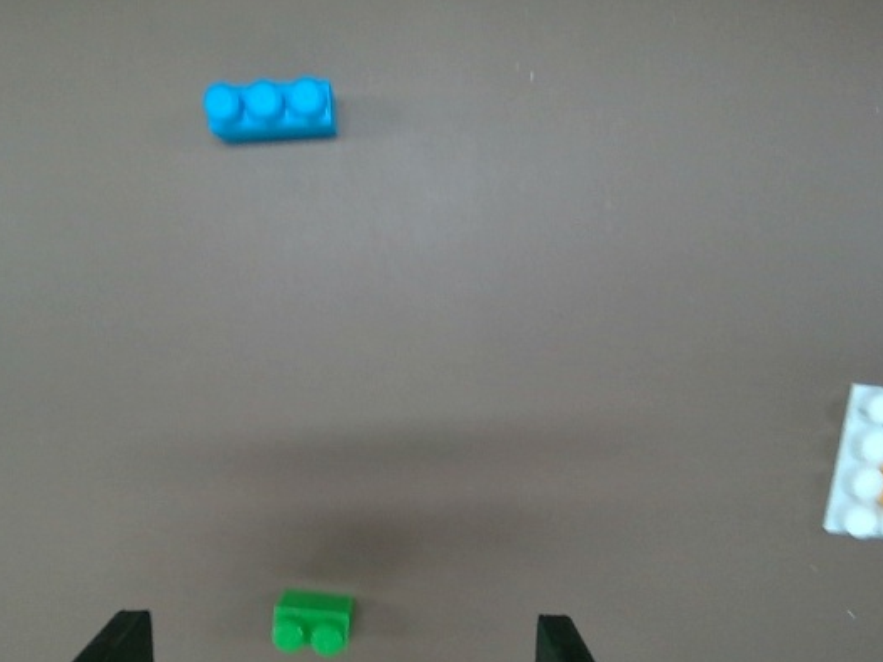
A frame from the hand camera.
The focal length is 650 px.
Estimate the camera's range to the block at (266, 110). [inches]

18.9 inches

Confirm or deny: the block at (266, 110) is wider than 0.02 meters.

Yes

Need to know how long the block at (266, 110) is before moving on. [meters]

0.095 meters

